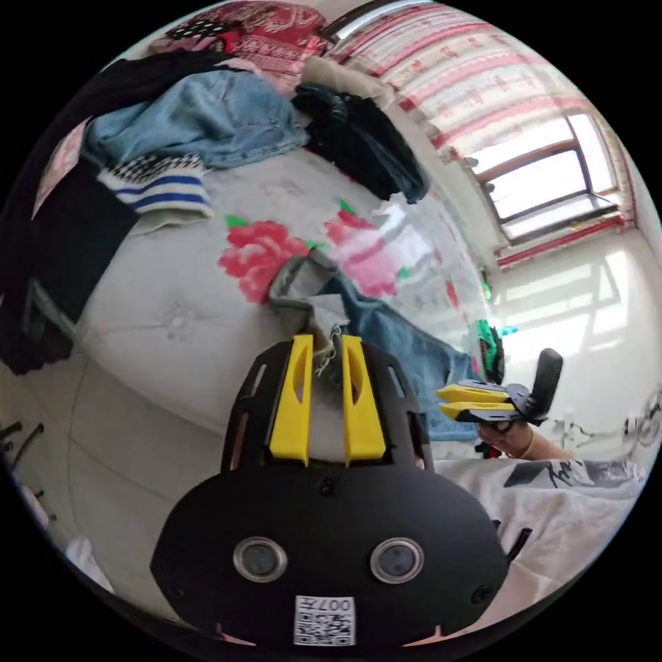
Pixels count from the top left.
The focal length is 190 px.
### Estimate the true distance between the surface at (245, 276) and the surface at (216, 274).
3.3 centimeters

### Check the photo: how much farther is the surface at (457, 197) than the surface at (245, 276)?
107.8 centimeters

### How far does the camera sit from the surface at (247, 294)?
19.4 centimeters

